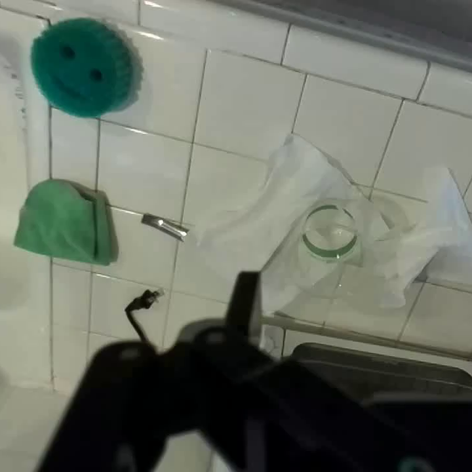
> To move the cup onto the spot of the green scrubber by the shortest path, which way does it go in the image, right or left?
Left.
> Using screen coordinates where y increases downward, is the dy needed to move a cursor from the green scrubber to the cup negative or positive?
Positive.
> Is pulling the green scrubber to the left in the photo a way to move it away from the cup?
Yes.
